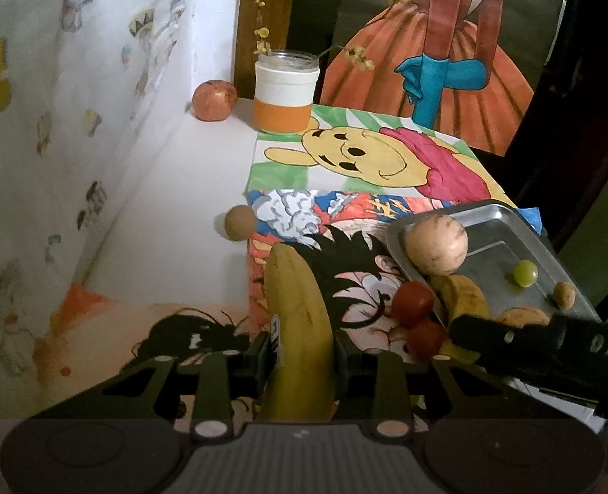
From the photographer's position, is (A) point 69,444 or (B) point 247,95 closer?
(A) point 69,444

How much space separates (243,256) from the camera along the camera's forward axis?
23.7 cm

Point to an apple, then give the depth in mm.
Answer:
(214,100), 374 mm

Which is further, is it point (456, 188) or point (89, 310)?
point (456, 188)

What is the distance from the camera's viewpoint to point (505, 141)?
754mm

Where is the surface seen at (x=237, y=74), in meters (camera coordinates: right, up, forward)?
(-0.103, 0.274, 0.426)

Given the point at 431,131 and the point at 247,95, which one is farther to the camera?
the point at 431,131

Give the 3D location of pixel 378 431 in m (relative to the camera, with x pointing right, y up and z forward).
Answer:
(0.016, -0.039, 0.056)

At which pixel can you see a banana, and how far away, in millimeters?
[300,333], 132 millimeters

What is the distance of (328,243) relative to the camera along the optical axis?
0.861 feet

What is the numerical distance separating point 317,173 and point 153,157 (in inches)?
7.41

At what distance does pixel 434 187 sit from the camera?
36.7 cm

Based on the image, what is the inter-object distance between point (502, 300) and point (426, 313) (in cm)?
10.8

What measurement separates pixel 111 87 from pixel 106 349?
17.3cm

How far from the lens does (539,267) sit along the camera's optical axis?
27.3 centimetres

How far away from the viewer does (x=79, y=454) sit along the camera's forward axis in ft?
0.129

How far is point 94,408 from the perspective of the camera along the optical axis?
2.19 inches

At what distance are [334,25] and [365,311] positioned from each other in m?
0.619

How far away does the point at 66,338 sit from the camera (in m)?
0.145
